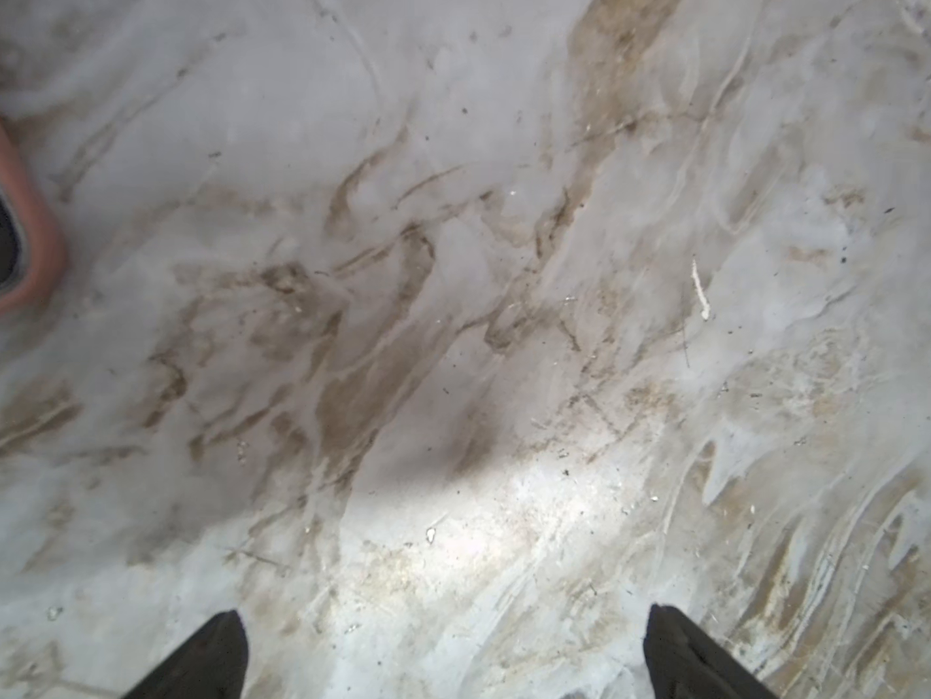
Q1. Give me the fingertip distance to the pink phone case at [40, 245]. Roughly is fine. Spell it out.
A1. Twelve centimetres

